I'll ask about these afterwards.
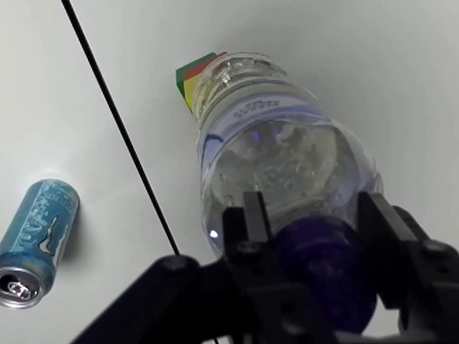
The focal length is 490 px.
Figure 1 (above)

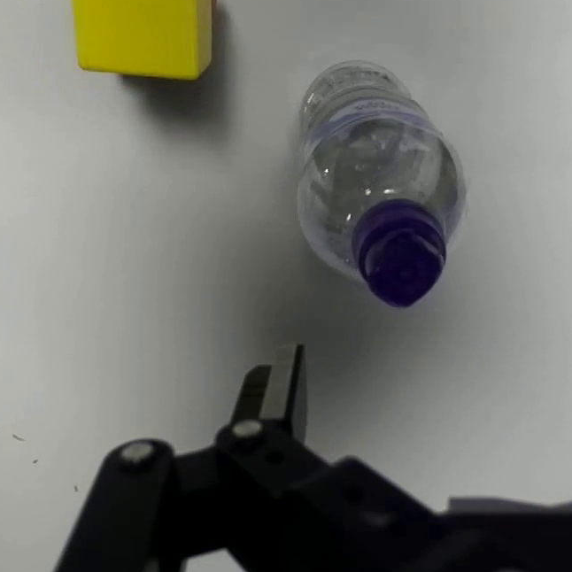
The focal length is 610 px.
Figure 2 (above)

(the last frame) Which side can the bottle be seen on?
right
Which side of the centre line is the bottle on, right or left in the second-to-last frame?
right
